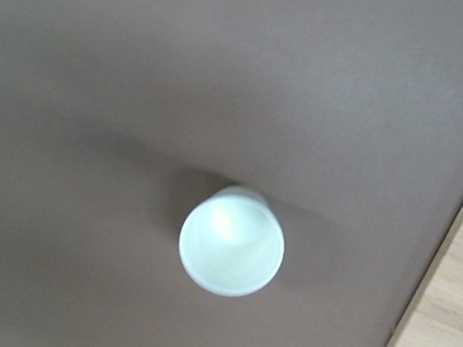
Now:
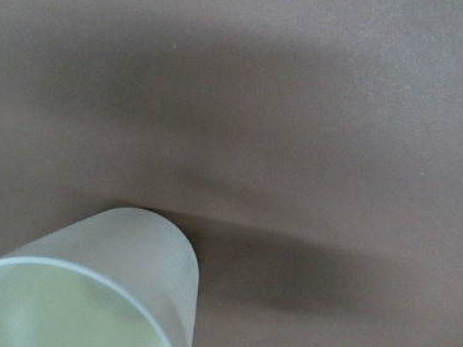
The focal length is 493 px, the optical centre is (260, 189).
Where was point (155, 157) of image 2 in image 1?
[261, 166]
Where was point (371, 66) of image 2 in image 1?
[366, 143]
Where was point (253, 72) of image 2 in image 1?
[314, 136]
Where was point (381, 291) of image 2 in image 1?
[353, 246]
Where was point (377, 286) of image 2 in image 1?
[351, 243]
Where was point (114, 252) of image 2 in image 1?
[259, 202]
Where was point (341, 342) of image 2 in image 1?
[330, 269]
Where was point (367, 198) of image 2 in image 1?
[354, 201]
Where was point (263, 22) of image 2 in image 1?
[323, 115]
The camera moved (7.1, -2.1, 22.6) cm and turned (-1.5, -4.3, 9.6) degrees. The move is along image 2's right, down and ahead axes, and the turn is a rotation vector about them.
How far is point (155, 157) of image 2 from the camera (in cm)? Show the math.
Match in image 1: (261, 166)
Lens distortion: small
Without the rotation = (261, 166) rotated by (1.5, 4.3, -9.6) degrees = (293, 150)
Disparity in x = 293 - 155 = 138 px
Pixels from centre = 293 - 260 = 33 px
Depth = (focal length * move right - pixels from centre * move ahead) / disparity = (493 * 7.1 - 33 * 22.6) / 138 = (3500.3 - 745.8) / 138 = 2754.5 / 138 = 20.0 cm
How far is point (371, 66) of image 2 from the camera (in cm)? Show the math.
Match in image 1: (366, 143)
Lens distortion: small
Without the rotation = (366, 143) rotated by (1.5, 4.3, -9.6) degrees = (395, 108)
Disparity in y = 108 - 66 = 42 px
Pixels from centre = 108 - 189 = -81 px
Depth = (focal length * move down - pixels from centre * move ahead) / disparity = (493 * (-2.1) - (-81) * 22.6) / 42 = (-1035.3 - (-1830.6)) / 42 = 795.3 / 42 = 18.9 cm
